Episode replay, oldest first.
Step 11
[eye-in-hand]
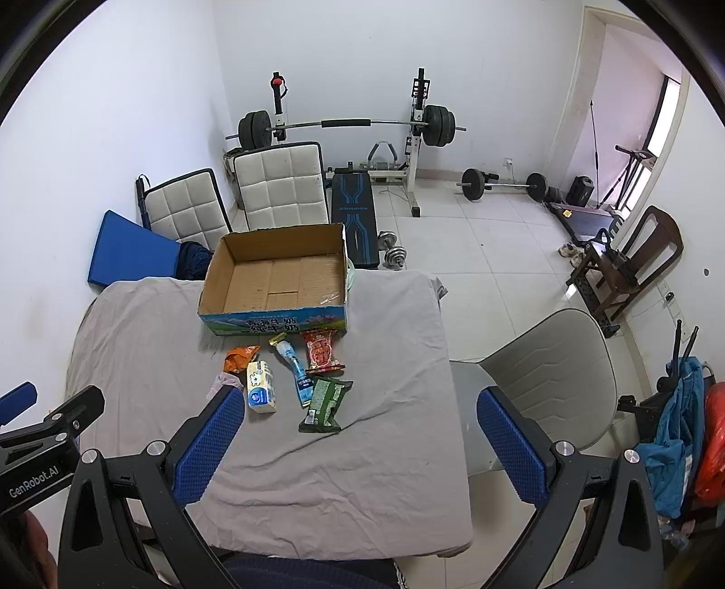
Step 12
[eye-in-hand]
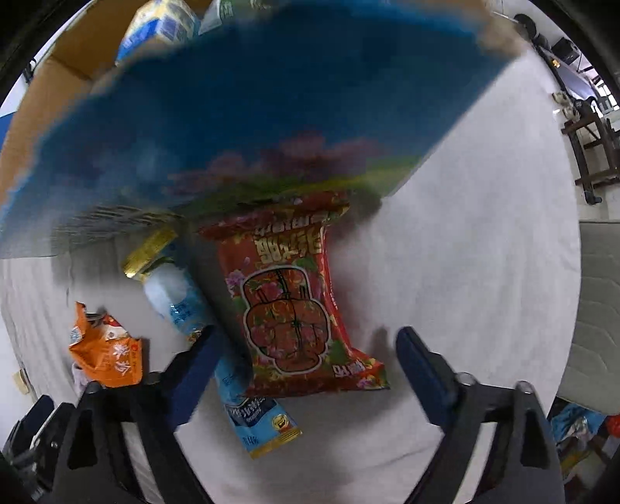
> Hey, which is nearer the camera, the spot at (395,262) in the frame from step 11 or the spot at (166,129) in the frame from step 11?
The spot at (166,129) in the frame from step 11.
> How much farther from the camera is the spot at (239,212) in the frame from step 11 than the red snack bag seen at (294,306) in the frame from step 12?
1.91 metres.
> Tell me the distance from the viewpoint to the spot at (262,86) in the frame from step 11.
~1.46 metres.
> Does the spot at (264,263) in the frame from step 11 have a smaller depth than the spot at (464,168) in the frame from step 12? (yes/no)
No.
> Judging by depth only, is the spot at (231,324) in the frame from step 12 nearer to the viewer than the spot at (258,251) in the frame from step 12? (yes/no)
No.
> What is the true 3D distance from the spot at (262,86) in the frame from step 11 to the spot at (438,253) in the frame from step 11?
~1.76 metres.
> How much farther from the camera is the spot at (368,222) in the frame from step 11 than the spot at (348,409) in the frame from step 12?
1.54 metres.
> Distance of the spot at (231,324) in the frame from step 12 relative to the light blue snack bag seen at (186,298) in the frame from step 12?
~0.03 metres.
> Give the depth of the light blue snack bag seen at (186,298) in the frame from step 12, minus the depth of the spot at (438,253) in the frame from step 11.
-1.61 metres.
